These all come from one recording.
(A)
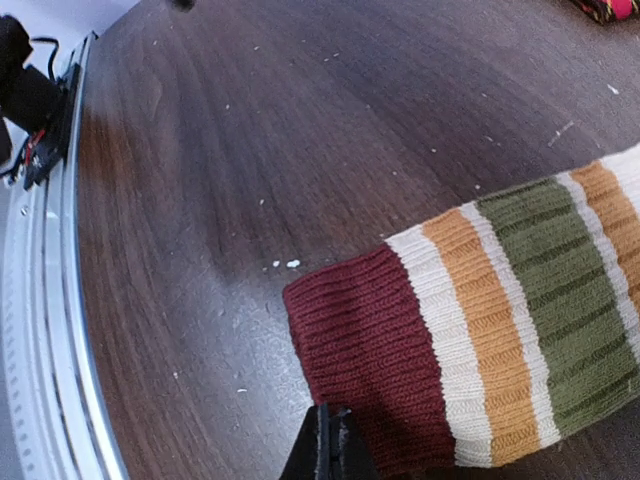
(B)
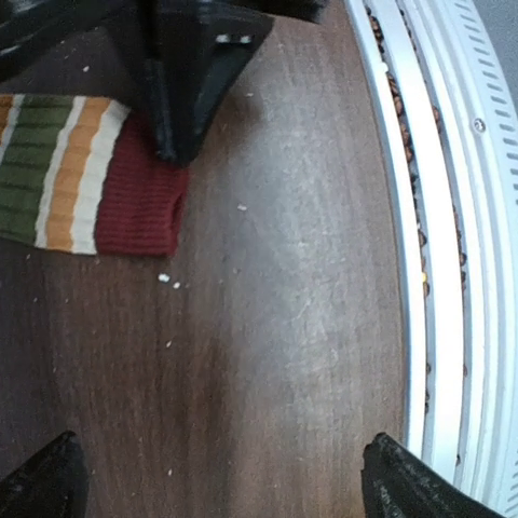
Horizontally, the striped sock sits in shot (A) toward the right.
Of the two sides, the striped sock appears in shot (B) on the left.
